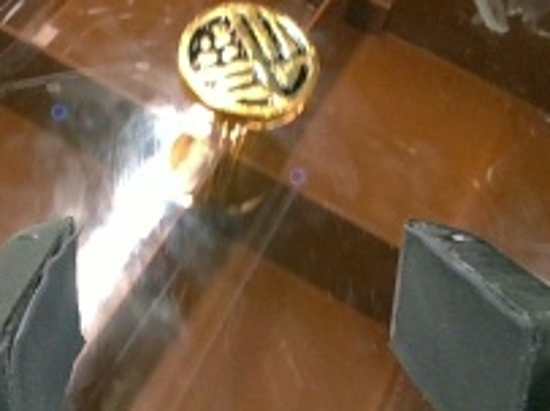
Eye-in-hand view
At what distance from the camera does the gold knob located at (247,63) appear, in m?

It's about 0.140 meters away.

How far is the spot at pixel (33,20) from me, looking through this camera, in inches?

Its depth is about 9.7 inches.

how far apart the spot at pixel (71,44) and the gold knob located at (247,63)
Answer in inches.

Estimated: 5.4 inches.

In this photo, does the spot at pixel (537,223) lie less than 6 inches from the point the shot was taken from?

no

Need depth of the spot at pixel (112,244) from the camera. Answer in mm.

203 millimeters.

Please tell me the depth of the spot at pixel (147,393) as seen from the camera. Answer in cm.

Depth: 18.3 centimeters.

